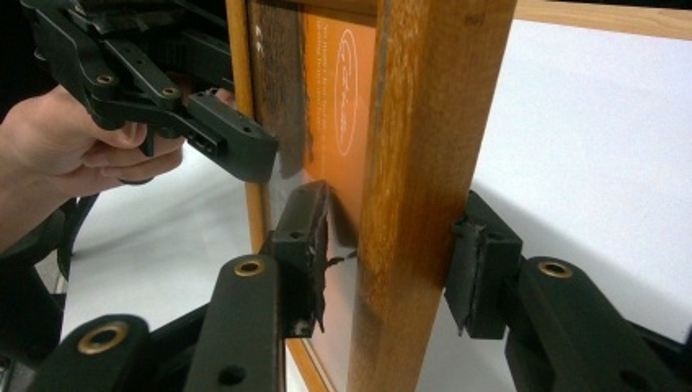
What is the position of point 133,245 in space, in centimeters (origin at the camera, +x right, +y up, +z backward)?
(-18.3, -4.3, -30.4)

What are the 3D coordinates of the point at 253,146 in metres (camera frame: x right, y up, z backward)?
(-0.035, 0.019, -0.138)

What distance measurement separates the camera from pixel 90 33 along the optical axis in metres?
0.155

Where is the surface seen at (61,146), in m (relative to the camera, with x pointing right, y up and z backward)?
(-0.160, 0.028, -0.198)

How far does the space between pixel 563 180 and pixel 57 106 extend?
11.25 inches

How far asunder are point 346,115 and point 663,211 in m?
0.191

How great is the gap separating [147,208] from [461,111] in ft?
1.140

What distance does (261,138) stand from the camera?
0.136 m

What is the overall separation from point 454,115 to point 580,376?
1.74 inches

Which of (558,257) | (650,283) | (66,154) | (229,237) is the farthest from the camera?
(229,237)

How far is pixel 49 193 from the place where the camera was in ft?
0.788

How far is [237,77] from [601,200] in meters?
0.204

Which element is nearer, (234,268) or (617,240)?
(234,268)

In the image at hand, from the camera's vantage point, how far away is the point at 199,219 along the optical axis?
0.988ft

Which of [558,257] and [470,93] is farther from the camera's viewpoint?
[558,257]

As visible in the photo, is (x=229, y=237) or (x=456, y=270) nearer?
(x=456, y=270)

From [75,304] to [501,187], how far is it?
322 millimetres

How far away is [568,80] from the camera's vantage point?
0.923 ft

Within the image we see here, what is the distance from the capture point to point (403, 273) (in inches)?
3.05

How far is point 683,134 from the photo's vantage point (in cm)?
21.0

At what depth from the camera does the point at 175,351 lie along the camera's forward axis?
6.4cm

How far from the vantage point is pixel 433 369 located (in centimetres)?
16.2

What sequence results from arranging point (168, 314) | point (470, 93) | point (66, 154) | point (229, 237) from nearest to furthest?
1. point (470, 93)
2. point (66, 154)
3. point (168, 314)
4. point (229, 237)
